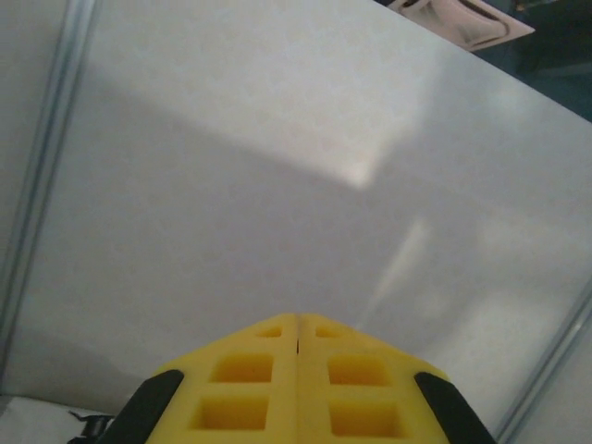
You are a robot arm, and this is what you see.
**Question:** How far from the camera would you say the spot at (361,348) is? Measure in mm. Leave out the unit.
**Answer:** 73

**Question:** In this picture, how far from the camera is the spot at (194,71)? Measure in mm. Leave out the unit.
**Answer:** 598

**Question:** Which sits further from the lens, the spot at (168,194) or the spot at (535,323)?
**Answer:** spot at (535,323)

